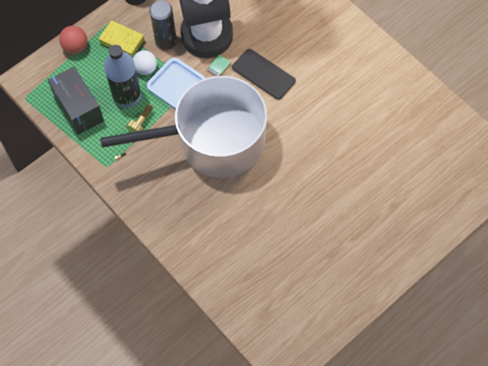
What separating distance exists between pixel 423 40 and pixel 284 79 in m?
1.25

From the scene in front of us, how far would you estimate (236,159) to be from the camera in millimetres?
2045

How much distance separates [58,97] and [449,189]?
90.4 cm

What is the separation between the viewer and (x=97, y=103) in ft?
6.96

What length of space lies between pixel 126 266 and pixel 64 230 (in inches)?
9.53

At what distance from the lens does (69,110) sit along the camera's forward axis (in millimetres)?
2115

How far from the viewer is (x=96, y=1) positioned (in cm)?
273.9

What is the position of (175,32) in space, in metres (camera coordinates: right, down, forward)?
(-0.162, -0.358, 2.240)

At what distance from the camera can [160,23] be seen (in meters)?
2.16

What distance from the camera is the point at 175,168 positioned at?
6.992 feet

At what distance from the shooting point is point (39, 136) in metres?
3.05

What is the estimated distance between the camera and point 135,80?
83.80 inches

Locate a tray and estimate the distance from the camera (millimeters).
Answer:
(173,81), 2224 millimeters

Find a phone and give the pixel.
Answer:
(264, 74)

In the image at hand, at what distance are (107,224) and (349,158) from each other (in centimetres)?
114.3

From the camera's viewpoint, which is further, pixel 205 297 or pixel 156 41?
pixel 156 41

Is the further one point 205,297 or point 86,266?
point 86,266

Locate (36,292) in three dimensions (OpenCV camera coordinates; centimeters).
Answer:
(-64.7, 34.2, 294.0)
